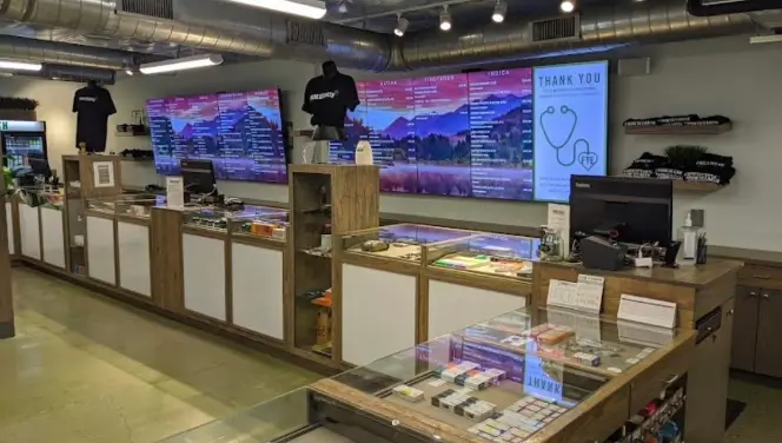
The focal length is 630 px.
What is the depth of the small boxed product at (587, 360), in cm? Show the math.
Endpoints: (573, 354), (600, 362)
True size ≈ 11.1 cm
Size in the image = √((600 - 573)² + (362 - 354)²) = 28 px
Distance from the camera = focal length × true size / size in the image = 630 × 11.1 / 28 = 249.8 cm
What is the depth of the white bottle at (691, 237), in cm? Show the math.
Endpoints: (692, 209), (686, 259)
True size ≈ 25.5 cm
Size in the image = √((692 - 686)² + (259 - 209)²) = 50 px
Distance from the camera = focal length × true size / size in the image = 630 × 25.5 / 50 = 321.3 cm
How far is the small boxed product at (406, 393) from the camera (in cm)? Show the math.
Endpoints: (393, 387), (423, 397)
True size ≈ 10.9 cm
Size in the image = √((423 - 393)² + (397 - 387)²) = 32 px
Distance from the camera = focal length × true size / size in the image = 630 × 10.9 / 32 = 214.6 cm
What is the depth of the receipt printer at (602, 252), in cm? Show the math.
Endpoints: (579, 252), (626, 252)
True size ≈ 22.4 cm
Size in the image = 626 - 579 = 47 px
Distance from the camera = focal length × true size / size in the image = 630 × 22.4 / 47 = 300.3 cm
